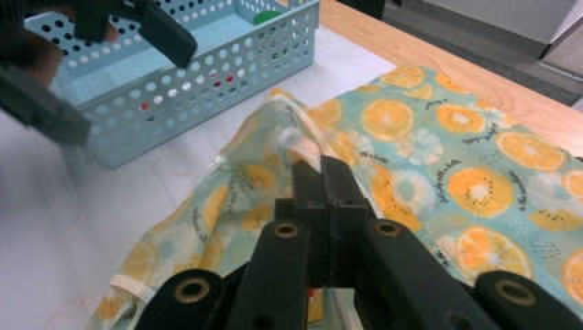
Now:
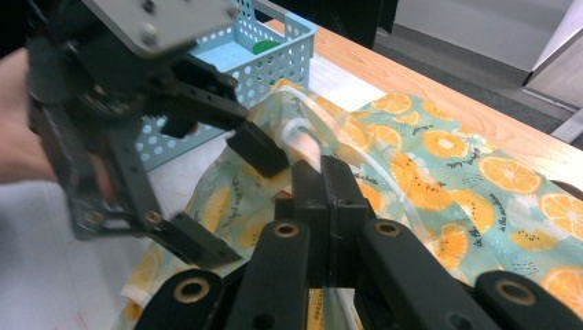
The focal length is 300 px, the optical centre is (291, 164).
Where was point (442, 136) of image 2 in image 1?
[456, 111]
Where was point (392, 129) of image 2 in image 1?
[403, 104]
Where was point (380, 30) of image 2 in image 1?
[388, 3]
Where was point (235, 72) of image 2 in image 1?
[235, 44]
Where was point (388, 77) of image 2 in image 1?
[398, 49]
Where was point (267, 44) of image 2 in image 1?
[269, 15]
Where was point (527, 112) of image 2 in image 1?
[543, 86]
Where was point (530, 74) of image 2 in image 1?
[547, 47]
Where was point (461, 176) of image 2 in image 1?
[477, 153]
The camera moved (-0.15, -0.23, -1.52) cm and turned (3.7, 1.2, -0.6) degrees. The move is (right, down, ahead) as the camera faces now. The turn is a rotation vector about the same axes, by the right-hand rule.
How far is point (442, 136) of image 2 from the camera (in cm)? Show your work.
In image 1: (456, 111)
Lens distortion: small
With the camera's turn undone = (456, 111) rotated by (-3.7, -1.2, 0.6) degrees = (447, 133)
Shift in x = 447 - 442 = 5 px, too small to triangulate
Depth by eye ≈ 31.8 cm
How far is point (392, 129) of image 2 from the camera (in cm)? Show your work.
In image 1: (403, 104)
Lens distortion: small
With the camera's turn undone = (403, 104) rotated by (-3.7, -1.2, 0.6) degrees = (395, 125)
Shift in y = 125 - 129 = -4 px, too small to triangulate
Depth by eye ≈ 32.8 cm
